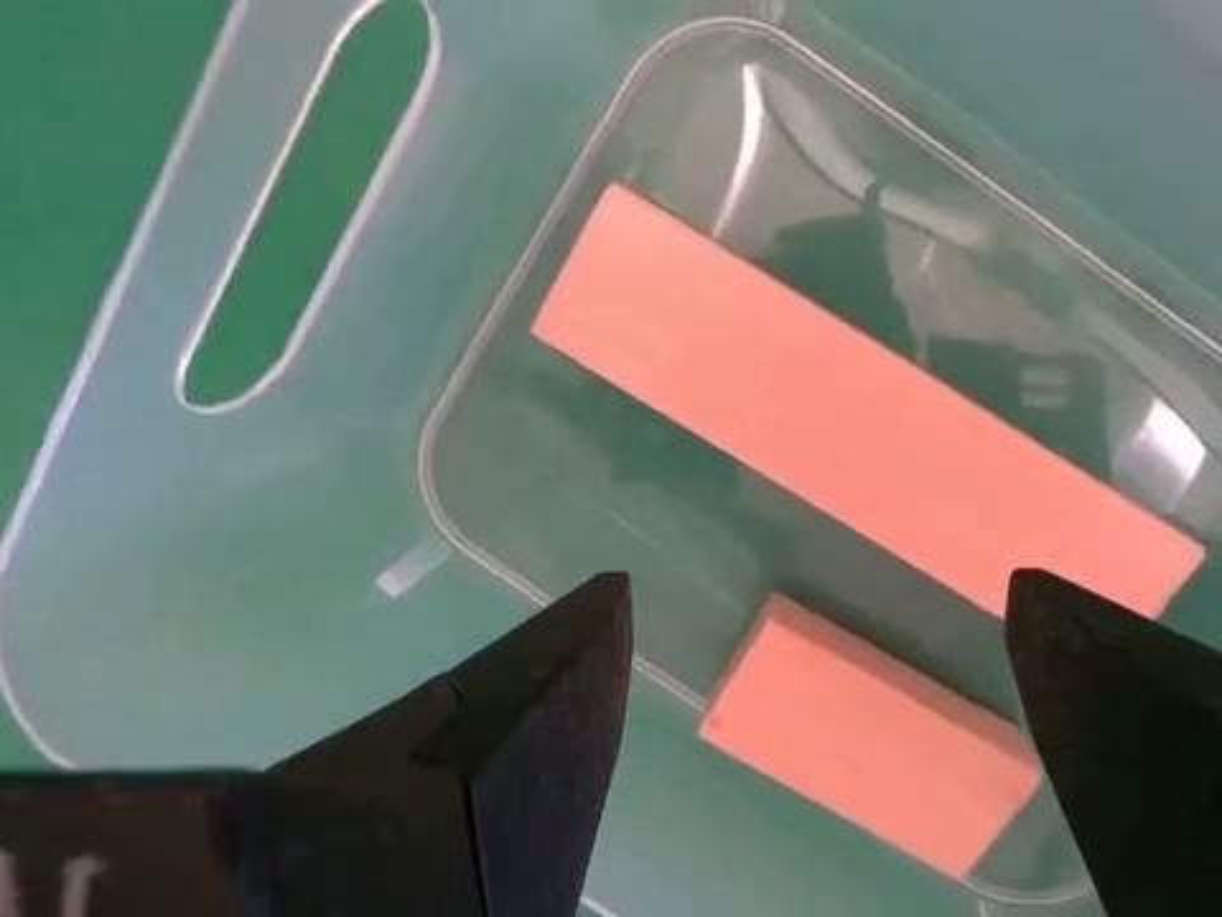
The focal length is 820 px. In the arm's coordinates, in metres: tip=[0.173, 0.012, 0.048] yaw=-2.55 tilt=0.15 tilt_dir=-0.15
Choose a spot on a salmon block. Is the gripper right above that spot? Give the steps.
Salmon block: at (668, 317)
Spot straight below the gripper: (820, 512)
Offset right in the picture ≈ -0.027 m
Offset up in the picture ≈ 0.034 m
Picture right, in the arm's axes = (cos(yaw), sin(yaw)) = (cos(-2.55), sin(-2.55)) = (-0.830, -0.558)
Picture up, in the arm's axes = (-sin(yaw), cos(yaw)) = (0.558, -0.830)
Move = offset right × picture right + offset up × picture up = -0.027 × (-0.830, -0.558) + 0.034 × (0.558, -0.830) = (0.041, -0.013) m
Goal = tip + move = (0.173, 0.012) + (0.041, -0.013) = (0.214, -0.001) m
Length of the move = √(0.041² + (-0.013)²) = 0.043 m
Lined up (within 0.02 m)? 0.043 ≥ 0.02, so no
